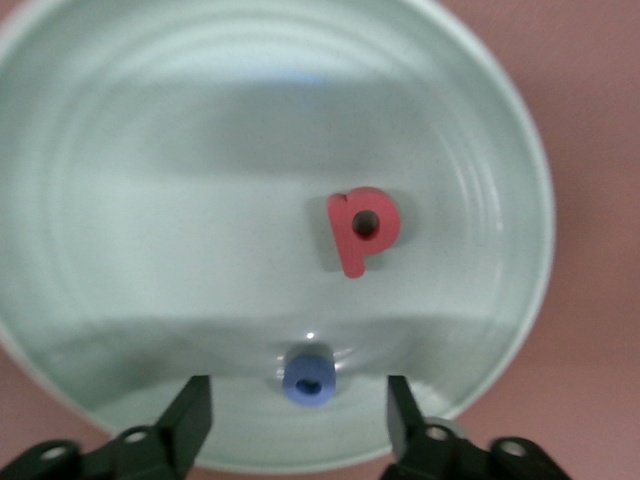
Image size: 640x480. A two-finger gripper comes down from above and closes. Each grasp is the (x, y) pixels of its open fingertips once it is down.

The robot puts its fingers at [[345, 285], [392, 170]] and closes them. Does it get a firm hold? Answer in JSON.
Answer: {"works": true}

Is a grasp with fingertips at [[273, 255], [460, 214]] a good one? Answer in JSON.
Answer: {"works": false, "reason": "blocked"}

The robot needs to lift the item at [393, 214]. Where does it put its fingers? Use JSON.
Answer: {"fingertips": [[312, 229], [414, 204]]}

